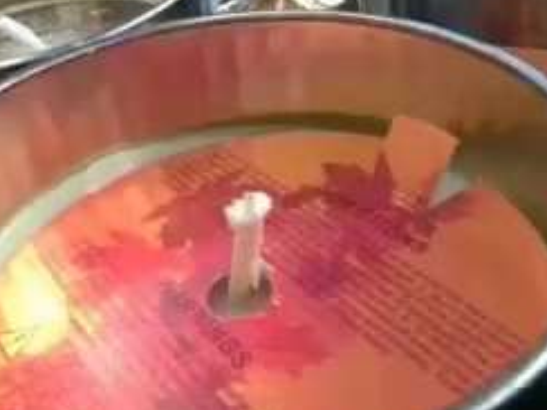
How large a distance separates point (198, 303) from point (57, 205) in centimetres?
3.2

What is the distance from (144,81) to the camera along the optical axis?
119mm

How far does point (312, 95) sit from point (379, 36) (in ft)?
0.047

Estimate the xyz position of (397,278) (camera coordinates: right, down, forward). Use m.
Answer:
(0.016, 0.010, 0.102)

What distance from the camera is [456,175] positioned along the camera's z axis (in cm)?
11.0

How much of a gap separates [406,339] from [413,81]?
0.131 feet

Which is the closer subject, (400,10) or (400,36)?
(400,36)

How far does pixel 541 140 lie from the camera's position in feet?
0.321

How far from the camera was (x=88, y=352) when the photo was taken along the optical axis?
96 mm

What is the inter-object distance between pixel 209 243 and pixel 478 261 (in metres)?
0.037

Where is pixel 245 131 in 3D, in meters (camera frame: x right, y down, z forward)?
(-0.005, -0.013, 0.123)

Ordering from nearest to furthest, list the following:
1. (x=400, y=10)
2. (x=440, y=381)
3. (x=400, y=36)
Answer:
(x=440, y=381) → (x=400, y=36) → (x=400, y=10)

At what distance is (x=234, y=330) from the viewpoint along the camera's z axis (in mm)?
97

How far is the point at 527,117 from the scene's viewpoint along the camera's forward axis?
10.0cm

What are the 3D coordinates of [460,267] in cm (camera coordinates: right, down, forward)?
(2.4, 0.8, 10.0)

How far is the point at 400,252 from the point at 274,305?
0.019 metres

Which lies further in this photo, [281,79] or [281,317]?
[281,79]

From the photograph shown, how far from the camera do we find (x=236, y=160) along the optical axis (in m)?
0.120

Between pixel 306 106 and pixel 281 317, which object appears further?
pixel 306 106

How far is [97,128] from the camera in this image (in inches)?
4.67

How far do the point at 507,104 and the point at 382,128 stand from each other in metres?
0.021

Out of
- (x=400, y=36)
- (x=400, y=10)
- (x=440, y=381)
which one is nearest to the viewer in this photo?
(x=440, y=381)

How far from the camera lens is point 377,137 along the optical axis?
0.118 m
